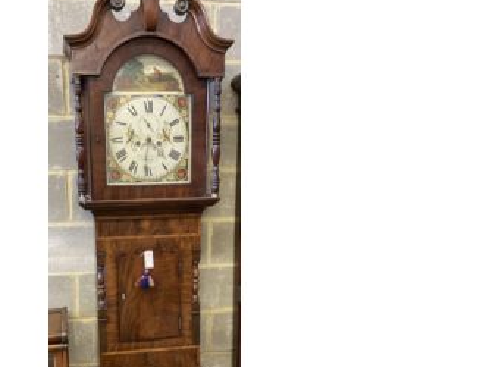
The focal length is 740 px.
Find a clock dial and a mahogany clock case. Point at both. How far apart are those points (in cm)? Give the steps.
Clock dial: pixel (147, 140), depth ~ 304.7 cm
Mahogany clock case: pixel (162, 310), depth ~ 321.7 cm
Gap across the image ~ 71.8 cm
Depth gap = 321.7 - 304.7 = 17.0 cm
Distance = sqrt(gap across the image**2 + depth gap**2) = sqrt(71.8**2 + 17.0**2) = 73.8 cm
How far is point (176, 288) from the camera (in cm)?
322.1
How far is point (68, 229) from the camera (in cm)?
339.7
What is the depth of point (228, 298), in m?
3.607
